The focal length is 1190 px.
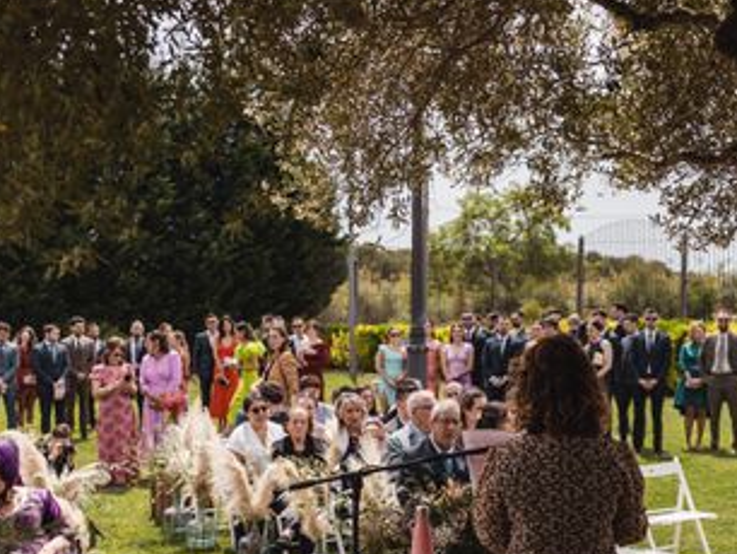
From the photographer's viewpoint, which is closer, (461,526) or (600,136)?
(461,526)

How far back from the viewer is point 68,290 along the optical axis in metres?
37.8

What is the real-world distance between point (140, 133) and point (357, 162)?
3074 mm

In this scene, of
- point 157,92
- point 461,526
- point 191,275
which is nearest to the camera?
point 157,92

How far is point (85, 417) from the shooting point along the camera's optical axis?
2257 cm

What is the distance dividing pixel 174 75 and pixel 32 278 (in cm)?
3509

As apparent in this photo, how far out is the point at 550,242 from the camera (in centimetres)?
5579

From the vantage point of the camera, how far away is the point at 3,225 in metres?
3.30

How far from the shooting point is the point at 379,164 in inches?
253

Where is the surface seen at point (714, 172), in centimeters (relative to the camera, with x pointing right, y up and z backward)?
(209, 64, -707)

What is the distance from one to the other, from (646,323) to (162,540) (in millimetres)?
9386

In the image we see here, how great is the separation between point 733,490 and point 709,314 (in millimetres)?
18969

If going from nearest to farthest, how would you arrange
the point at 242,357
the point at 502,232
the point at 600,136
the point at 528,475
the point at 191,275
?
the point at 528,475
the point at 600,136
the point at 242,357
the point at 191,275
the point at 502,232

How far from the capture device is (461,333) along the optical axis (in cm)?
2151

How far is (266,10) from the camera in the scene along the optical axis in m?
4.24

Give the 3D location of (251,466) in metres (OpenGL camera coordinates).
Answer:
(-1.14, -1.87, -11.89)

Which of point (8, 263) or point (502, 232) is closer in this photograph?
point (8, 263)

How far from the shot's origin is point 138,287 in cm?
3864

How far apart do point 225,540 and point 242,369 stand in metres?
6.15

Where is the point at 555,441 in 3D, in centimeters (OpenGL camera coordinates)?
(72, -64, -453)

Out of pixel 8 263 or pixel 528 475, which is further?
pixel 8 263

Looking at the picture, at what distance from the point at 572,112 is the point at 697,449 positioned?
12506mm

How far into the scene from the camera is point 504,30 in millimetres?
6615
